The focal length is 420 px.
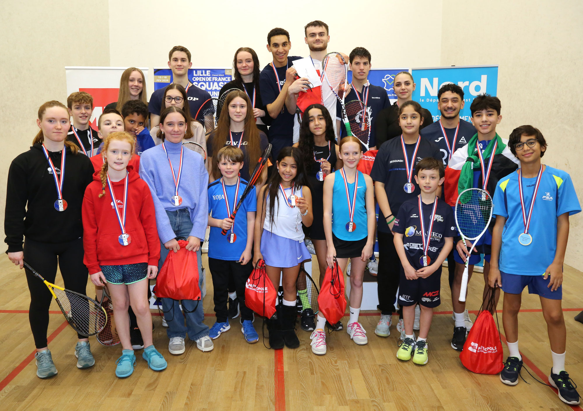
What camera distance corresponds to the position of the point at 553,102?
5.36 meters

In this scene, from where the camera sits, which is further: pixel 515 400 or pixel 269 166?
pixel 269 166

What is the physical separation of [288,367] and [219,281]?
2.74ft

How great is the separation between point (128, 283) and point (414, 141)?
7.49ft

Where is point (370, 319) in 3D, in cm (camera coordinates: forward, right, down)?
(376, 70, 101)

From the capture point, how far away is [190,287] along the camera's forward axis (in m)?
2.88

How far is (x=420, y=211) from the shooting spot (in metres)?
2.95

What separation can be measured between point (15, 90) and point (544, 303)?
6.75 m

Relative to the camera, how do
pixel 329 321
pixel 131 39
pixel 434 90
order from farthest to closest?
pixel 131 39
pixel 434 90
pixel 329 321

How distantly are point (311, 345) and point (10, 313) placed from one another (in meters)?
2.75

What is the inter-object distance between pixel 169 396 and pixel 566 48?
5.69 m

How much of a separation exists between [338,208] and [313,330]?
1.05 meters

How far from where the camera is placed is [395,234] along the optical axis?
9.89 ft

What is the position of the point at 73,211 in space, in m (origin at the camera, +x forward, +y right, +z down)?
(2.73, -1.41, 0.04)

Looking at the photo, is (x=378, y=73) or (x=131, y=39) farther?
(x=131, y=39)

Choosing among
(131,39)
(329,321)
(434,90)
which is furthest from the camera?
(131,39)

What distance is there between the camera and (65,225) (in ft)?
8.85

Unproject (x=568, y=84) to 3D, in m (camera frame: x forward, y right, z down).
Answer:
(5.12, 3.36, -1.47)

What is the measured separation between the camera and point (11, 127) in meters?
5.93

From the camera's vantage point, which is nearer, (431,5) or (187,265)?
(187,265)

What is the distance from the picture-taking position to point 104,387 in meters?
2.67

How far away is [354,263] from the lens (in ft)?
10.8

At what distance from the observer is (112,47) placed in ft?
25.8
